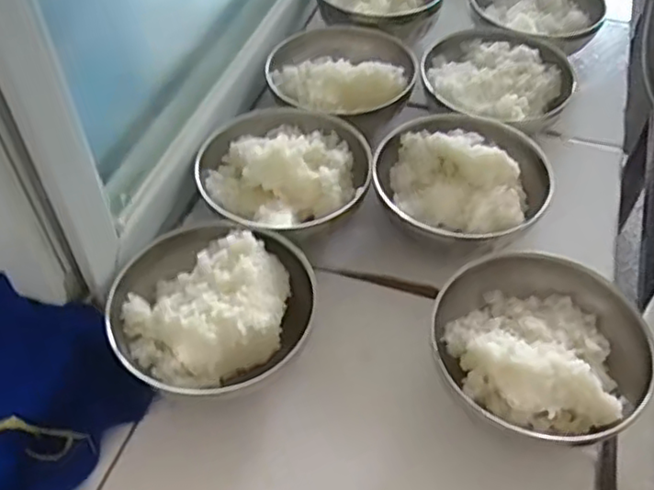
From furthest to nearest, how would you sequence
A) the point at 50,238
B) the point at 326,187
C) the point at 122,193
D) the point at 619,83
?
1. the point at 619,83
2. the point at 326,187
3. the point at 122,193
4. the point at 50,238

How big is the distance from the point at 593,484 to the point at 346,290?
0.23m

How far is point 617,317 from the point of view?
495mm

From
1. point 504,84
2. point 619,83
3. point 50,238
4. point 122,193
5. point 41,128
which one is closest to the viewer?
point 41,128

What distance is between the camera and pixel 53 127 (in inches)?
15.58

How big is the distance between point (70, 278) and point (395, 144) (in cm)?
30.6

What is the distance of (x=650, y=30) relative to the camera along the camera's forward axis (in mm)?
1000

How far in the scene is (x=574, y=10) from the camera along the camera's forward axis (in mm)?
771

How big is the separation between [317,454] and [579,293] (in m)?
0.23

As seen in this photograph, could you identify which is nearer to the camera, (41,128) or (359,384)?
(41,128)

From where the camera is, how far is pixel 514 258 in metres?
0.51

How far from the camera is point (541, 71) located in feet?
2.24

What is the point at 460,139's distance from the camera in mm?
612

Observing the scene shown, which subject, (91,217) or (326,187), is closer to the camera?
(91,217)

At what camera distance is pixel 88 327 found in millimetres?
499

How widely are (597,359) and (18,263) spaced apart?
417mm

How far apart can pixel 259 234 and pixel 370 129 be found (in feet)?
0.67

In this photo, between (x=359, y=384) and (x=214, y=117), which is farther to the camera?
(x=214, y=117)

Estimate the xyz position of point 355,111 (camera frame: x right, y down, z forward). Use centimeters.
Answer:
(2.9, -13.3, 66.1)

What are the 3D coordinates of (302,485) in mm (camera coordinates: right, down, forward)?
(-17, 168, 462)

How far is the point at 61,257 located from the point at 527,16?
55.9 centimetres

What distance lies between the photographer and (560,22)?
0.78m

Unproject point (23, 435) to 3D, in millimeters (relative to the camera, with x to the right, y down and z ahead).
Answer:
(-208, 130, 455)
